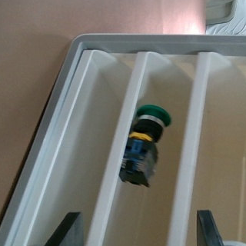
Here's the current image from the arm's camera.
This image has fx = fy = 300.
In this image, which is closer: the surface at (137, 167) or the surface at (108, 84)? Looks like the surface at (137, 167).
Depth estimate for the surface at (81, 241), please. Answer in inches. 6.4 inches.
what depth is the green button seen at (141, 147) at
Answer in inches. About 11.0 inches.
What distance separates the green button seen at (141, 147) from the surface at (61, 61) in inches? It's about 5.2 inches.
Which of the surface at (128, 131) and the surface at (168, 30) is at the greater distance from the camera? Looks like the surface at (168, 30).
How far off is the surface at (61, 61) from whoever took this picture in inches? Estimated at 13.0 inches.
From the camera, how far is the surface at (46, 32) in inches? Estimated at 11.9 inches.
